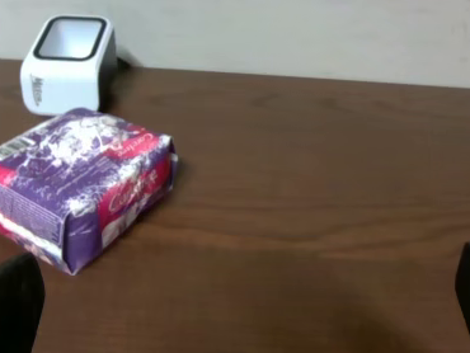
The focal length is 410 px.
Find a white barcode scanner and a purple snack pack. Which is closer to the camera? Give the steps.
White barcode scanner: pixel (69, 64), depth ≈ 45.5 cm
Purple snack pack: pixel (60, 188), depth ≈ 28.2 cm
Comparison: 28.2 < 45.5
Closer: purple snack pack
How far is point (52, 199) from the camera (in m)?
0.273
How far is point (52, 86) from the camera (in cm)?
45.6
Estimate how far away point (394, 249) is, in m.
0.325
